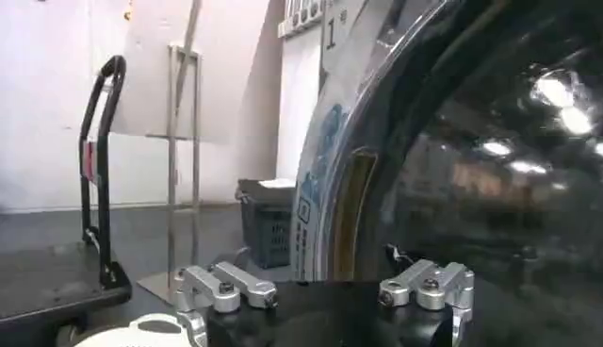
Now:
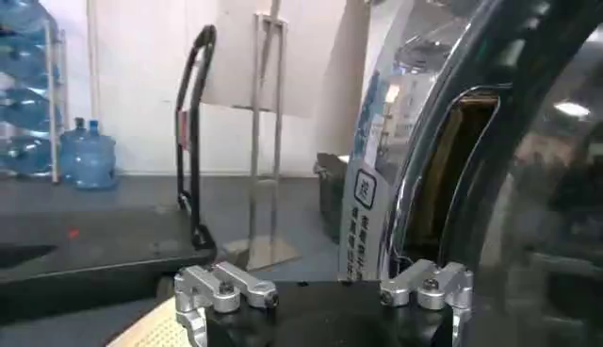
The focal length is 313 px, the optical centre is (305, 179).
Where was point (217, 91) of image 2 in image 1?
[128, 121]
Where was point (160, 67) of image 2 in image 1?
[58, 91]
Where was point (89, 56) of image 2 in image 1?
out of view
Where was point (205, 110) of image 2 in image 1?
[115, 140]
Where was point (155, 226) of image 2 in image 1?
[55, 269]
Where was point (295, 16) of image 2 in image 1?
[208, 47]
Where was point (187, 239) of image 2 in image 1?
[96, 278]
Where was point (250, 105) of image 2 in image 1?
[165, 133]
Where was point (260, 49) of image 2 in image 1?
[174, 79]
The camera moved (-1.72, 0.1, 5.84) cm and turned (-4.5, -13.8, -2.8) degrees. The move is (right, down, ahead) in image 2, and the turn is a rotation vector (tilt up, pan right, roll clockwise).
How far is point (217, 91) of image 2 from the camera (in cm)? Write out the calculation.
In image 1: (128, 121)
Lens distortion: small
Corrected for the turn = (128, 121) rotated by (4.5, 13.8, 2.8) degrees = (218, 96)
Disparity in y = 96 - 91 = 5 px, too small to triangulate
Depth ≈ 126.6 cm
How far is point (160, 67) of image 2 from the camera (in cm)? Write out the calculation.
In image 1: (58, 91)
Lens distortion: small
Corrected for the turn = (58, 91) rotated by (4.5, 13.8, 2.8) degrees = (163, 69)
Disparity in x = 163 - 160 = 3 px, too small to triangulate
Depth ≈ 269.0 cm
